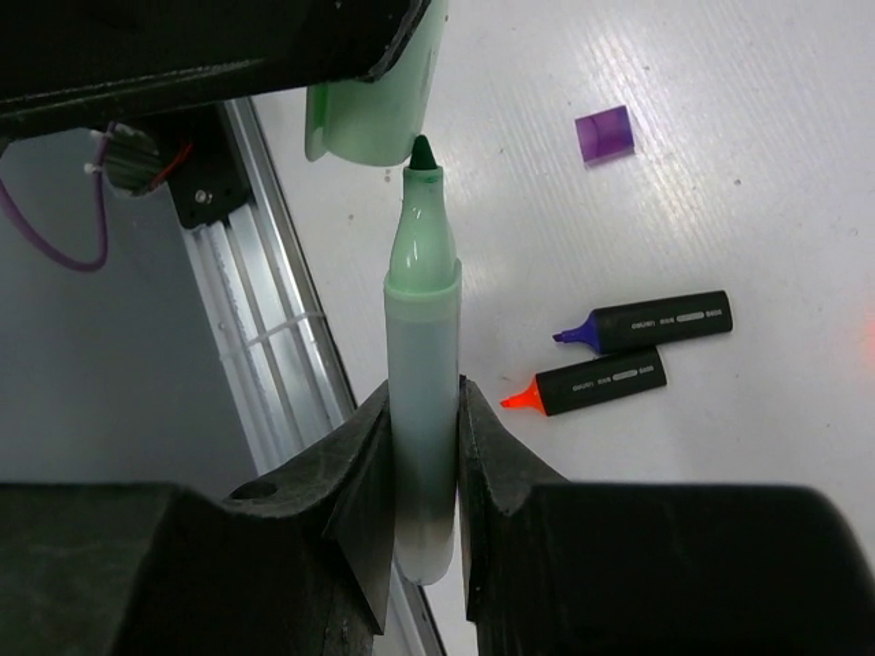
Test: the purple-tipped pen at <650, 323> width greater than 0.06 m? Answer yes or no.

no

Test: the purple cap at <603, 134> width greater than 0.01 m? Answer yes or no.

yes

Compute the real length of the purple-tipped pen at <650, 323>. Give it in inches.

roughly 3.9 in

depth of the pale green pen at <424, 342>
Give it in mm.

roughly 97 mm

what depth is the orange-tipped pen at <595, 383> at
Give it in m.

roughly 0.317 m

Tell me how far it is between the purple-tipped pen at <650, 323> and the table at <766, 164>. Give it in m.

roughly 0.109 m

